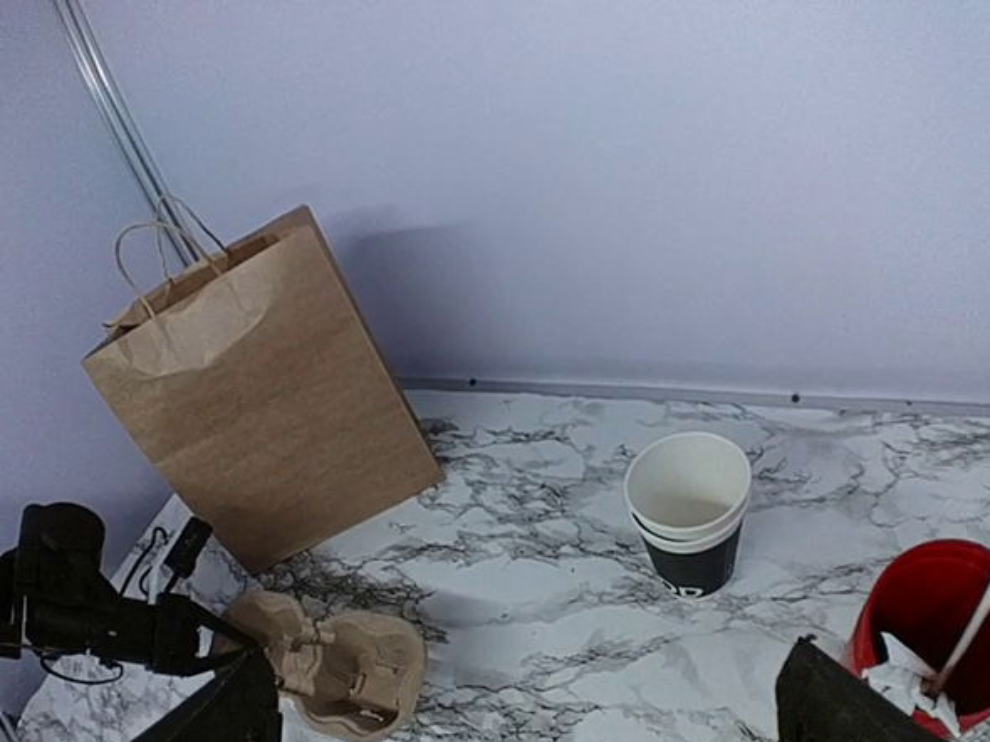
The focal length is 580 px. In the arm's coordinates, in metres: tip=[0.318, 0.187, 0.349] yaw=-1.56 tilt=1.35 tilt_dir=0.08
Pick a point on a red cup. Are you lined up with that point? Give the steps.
Red cup: at (927, 595)
Spot straight below the gripper: below the image
Offset right in the image ≈ 0.193 m
Offset up in the image ≈ 0.102 m
Image right, in the arm's axes = (cos(yaw), sin(yaw)) = (cos(-1.56), sin(-1.56)) = (0.011, -1.000)
Image up, in the arm's axes = (-sin(yaw), cos(yaw)) = (1.000, 0.011)
Move = offset right × image right + offset up × image up = 0.193 × (0.011, -1.000) + 0.102 × (1.000, 0.011) = (0.104, -0.192) m
New position = tip + move = (0.318, 0.187) + (0.104, -0.192) = (0.422, -0.005) m
Distance to move = √(0.104² + (-0.192)²) = 0.218 m
Lined up (within 0.02 m)? 0.218 ≥ 0.02, so no
